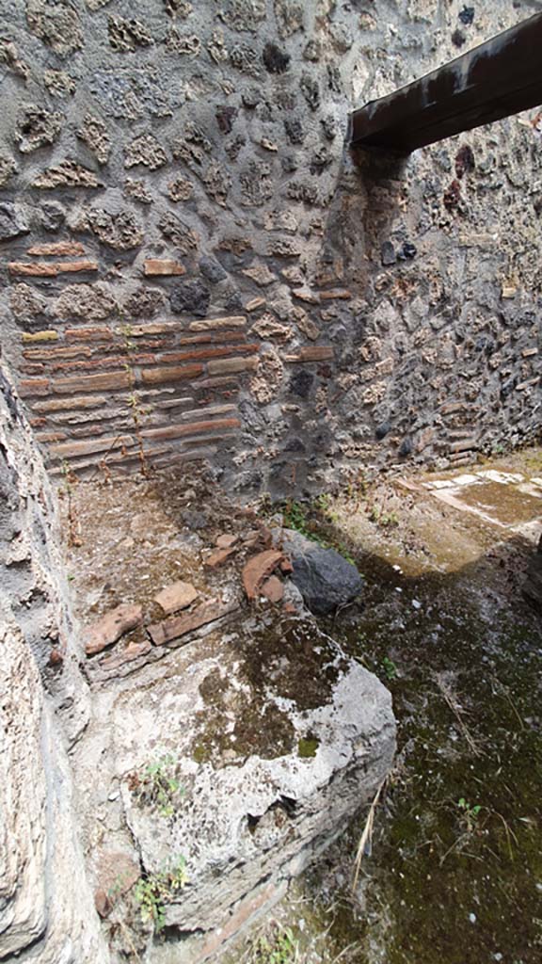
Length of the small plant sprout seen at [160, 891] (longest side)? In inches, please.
4.7 inches

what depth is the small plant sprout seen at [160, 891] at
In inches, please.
31.2 inches

